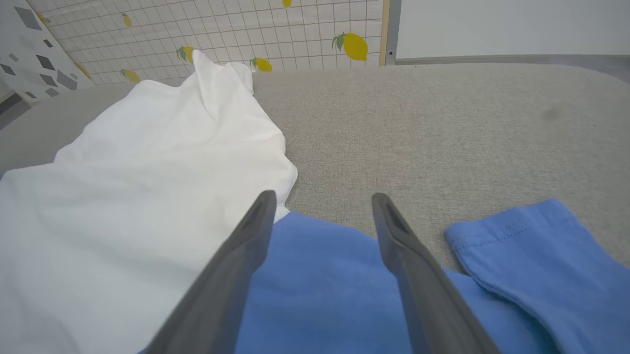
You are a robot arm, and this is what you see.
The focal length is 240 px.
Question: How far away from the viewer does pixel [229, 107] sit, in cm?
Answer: 27.9

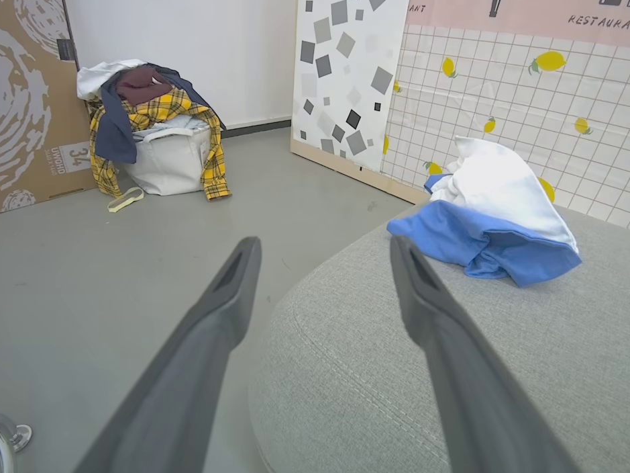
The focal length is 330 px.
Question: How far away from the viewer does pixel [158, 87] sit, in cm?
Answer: 107.6

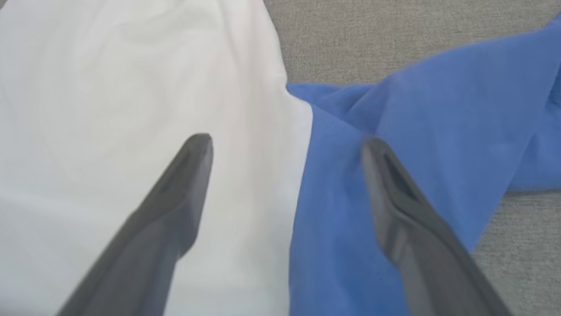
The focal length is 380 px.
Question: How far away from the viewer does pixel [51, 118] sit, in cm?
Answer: 24.7

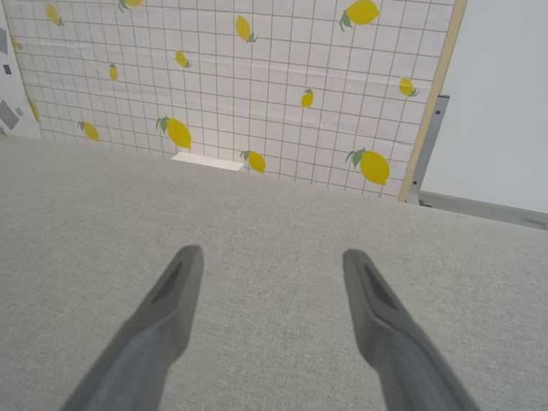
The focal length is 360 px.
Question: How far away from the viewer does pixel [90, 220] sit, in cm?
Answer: 38.2

